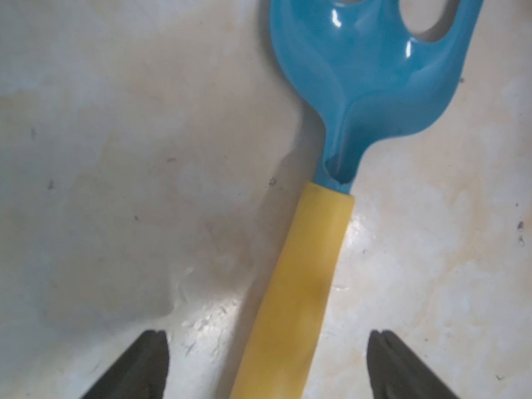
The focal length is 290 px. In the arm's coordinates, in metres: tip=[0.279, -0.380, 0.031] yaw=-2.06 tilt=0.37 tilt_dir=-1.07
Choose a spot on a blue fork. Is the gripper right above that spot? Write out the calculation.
Blue fork: pixel (366, 67)
Spot straight below the gripper: (250, 308)
Error right in the image ≈ 0.036 m
Error up in the image ≈ 0.079 m
Image right, in the arm's axes = (cos(yaw), sin(yaw)) = (cos(-2.06), sin(-2.06)) = (-0.470, -0.883)
Image up, in the arm's axes = (-sin(yaw), cos(yaw)) = (0.883, -0.470)
Move = error right × image right + error up × image up = 0.036 × (-0.470, -0.883) + 0.079 × (0.883, -0.470) = (0.053, -0.069) m
New position = tip + move = (0.279, -0.380) + (0.053, -0.069) = (0.332, -0.449) m
Length of the move = √(0.053² + (-0.069)²) = 0.087 m
Lined up (within 0.02 m)? 0.087 ≥ 0.02, so no
